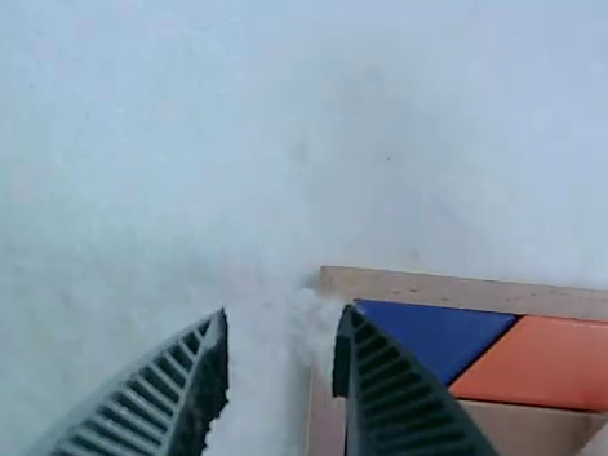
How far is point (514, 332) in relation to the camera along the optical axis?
165mm

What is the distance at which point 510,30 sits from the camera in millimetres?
190

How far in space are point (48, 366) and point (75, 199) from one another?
47 millimetres

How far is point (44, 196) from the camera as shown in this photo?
16.3cm

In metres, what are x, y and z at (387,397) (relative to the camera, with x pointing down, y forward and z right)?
(0.030, 0.106, 0.015)

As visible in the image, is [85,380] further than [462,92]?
No

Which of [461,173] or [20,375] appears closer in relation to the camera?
[20,375]

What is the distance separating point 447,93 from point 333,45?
38mm

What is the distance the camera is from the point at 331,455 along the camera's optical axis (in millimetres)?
156

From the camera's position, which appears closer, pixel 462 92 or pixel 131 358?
pixel 131 358

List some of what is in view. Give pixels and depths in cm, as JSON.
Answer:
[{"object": "square wooden tray", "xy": [319, 430], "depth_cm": 15.7}]

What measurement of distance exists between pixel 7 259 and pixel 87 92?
54 millimetres

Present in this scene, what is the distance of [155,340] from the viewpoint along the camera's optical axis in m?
0.16

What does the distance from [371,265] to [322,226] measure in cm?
1.8

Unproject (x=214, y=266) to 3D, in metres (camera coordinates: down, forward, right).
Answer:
(0.011, 0.165, -0.025)

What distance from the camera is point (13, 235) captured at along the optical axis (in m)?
0.16

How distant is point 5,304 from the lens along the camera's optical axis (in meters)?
0.16

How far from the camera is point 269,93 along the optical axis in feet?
0.58
